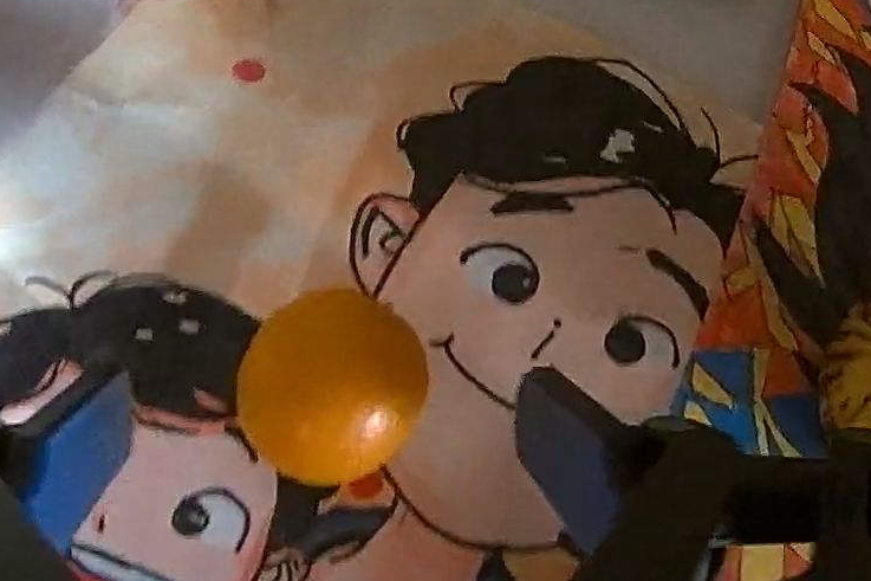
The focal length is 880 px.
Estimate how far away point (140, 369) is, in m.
0.17
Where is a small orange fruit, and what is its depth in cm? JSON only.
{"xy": [333, 372], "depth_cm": 14.3}
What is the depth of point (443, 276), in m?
0.18
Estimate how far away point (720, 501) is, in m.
0.08
